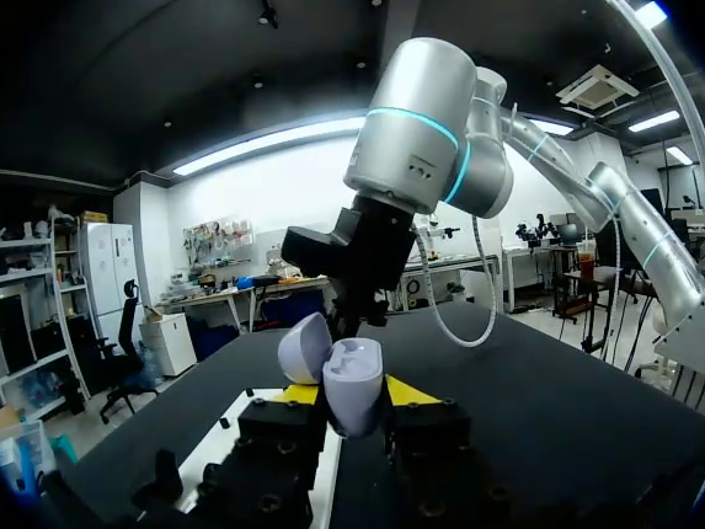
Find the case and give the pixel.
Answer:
(354,374)

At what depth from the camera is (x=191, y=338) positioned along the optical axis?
2.563 meters

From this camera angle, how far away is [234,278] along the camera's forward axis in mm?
3161

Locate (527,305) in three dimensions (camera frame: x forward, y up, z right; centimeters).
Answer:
(265.8, -47.9, 215.8)

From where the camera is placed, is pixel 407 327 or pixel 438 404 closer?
pixel 438 404

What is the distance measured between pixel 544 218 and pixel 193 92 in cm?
498.3

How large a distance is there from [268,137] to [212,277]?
1.940 meters

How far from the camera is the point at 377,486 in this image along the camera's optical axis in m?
0.151

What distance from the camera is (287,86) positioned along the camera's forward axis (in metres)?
2.639

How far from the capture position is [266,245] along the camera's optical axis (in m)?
3.159

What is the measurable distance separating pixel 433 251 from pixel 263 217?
6.959 ft

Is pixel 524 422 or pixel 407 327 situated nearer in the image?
pixel 524 422

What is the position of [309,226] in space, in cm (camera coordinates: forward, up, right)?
(314.5, 46.3, -52.8)

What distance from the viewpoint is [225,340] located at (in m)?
2.603

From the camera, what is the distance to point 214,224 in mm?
3184

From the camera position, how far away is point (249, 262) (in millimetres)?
3161

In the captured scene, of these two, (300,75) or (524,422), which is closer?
(524,422)

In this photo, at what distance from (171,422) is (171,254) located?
12.835ft
